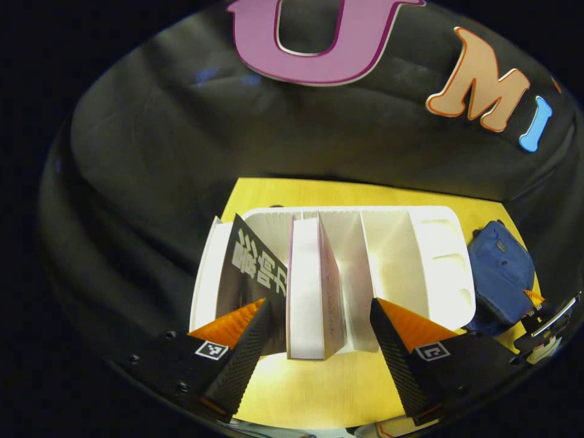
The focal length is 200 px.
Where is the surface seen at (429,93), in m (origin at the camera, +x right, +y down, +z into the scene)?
(0.236, -0.271, 0.220)

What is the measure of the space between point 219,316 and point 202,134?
393 millimetres

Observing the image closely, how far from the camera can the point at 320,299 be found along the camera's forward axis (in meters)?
0.145

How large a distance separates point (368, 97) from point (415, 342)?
1.262ft

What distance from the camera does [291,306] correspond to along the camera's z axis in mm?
146

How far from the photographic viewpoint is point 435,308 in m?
0.186

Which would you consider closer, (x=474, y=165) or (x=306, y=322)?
(x=306, y=322)

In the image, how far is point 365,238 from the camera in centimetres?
25.8

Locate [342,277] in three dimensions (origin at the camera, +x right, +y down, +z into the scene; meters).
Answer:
(0.100, 0.136, 0.369)

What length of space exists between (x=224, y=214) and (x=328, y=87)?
0.387 m

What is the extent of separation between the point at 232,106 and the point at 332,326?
413mm

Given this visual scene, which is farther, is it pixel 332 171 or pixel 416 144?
pixel 332 171

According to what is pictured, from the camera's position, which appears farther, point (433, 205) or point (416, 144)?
point (433, 205)

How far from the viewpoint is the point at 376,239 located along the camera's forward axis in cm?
33.4

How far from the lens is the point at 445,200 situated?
0.529m

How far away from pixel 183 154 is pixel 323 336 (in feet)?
1.553

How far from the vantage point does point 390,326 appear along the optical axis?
0.090 metres

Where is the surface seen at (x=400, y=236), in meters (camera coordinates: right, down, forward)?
(0.182, 0.034, 0.291)

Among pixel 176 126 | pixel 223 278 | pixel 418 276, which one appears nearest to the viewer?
pixel 223 278

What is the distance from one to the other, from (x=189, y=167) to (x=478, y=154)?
77.0cm

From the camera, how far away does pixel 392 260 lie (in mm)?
325

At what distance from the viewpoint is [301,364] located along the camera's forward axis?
10.20 inches

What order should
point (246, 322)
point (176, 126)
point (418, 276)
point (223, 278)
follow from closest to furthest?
point (246, 322)
point (223, 278)
point (418, 276)
point (176, 126)
